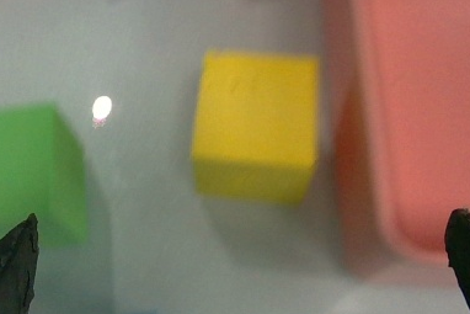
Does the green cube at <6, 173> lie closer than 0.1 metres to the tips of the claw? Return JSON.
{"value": false}

